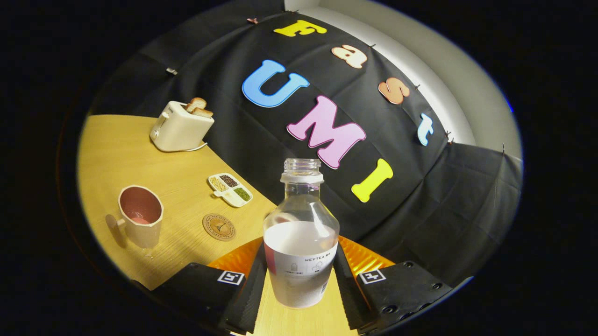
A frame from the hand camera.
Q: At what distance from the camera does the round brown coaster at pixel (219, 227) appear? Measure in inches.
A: ~11.4 inches
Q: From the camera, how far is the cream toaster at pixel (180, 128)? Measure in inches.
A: ~13.2 inches
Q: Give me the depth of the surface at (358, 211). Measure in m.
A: ~0.854 metres
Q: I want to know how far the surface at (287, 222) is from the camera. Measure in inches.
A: ~3.9 inches
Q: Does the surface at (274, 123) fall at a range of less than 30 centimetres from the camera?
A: no
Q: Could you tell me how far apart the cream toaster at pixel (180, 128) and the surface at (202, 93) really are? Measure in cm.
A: ~54.0 centimetres
